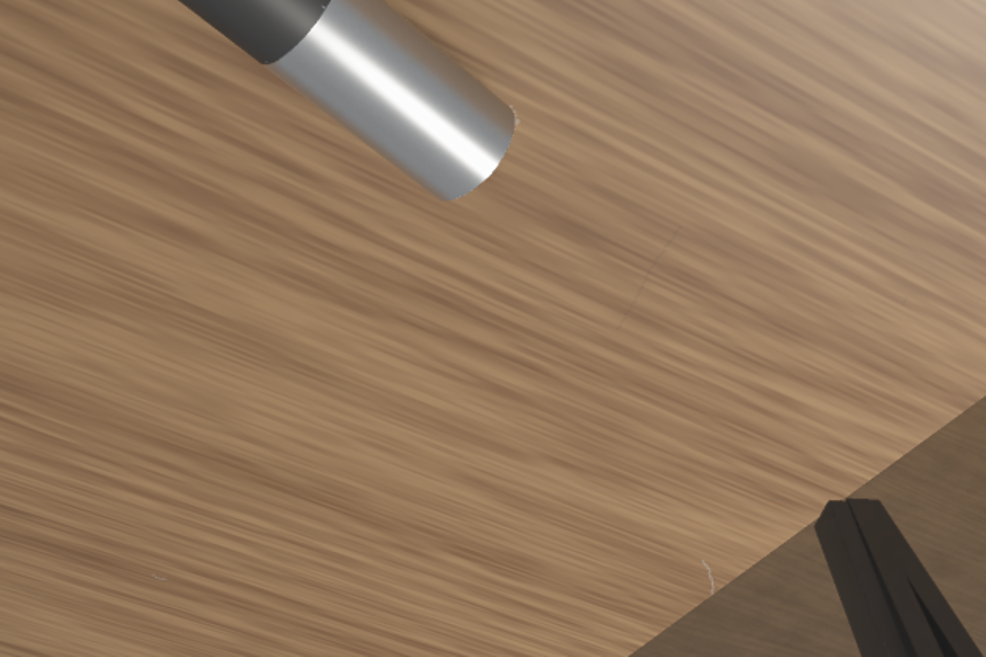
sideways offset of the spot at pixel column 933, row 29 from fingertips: right: 11 centimeters
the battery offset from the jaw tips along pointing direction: 9 centimeters
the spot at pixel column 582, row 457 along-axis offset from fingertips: 11 centimeters
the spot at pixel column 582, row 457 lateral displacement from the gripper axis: right: 7 centimeters
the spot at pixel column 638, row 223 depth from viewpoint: 24 centimeters
